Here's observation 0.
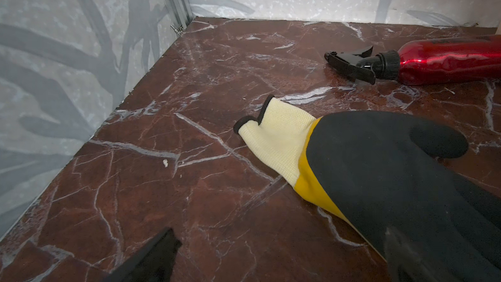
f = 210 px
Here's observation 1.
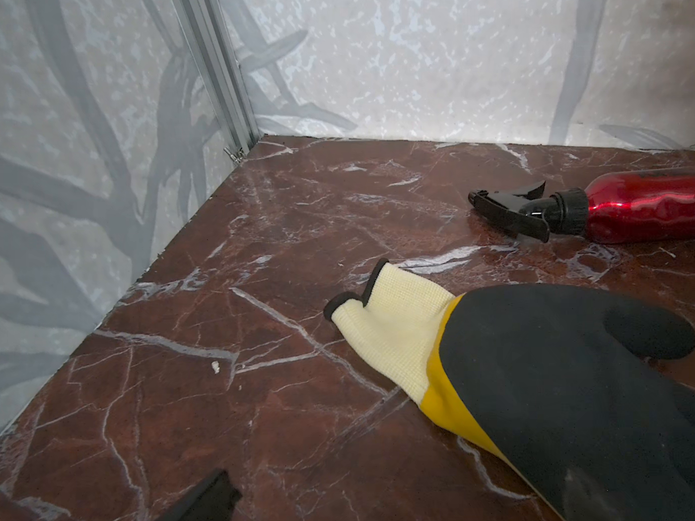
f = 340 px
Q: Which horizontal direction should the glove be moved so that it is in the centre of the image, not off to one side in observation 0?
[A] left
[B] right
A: [A]
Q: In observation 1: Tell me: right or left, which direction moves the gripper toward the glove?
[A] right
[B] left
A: [A]
